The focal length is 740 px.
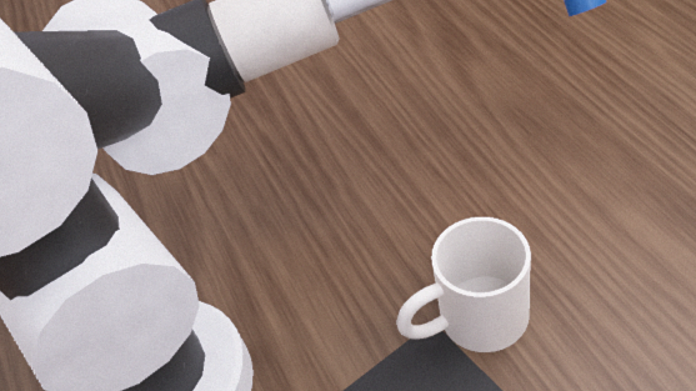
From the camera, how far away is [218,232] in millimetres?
671

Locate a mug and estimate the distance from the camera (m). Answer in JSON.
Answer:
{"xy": [476, 269], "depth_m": 0.576}

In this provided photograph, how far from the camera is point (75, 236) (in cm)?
39.8

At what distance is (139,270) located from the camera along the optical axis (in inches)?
16.26

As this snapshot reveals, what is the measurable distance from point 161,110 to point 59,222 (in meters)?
0.169

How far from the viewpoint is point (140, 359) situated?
452 mm

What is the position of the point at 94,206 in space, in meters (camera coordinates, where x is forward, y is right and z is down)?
(0.410, -0.135, 0.006)

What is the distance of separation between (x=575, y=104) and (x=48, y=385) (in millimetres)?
511

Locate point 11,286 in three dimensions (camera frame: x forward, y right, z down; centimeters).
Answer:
(40.3, -17.5, 4.8)

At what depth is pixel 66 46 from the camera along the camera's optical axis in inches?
16.50

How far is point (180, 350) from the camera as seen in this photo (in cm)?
50.5

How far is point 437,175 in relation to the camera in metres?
0.669

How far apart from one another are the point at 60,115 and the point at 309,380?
297mm

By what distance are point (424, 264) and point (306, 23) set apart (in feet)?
0.709

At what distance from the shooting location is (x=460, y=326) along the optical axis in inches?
20.82
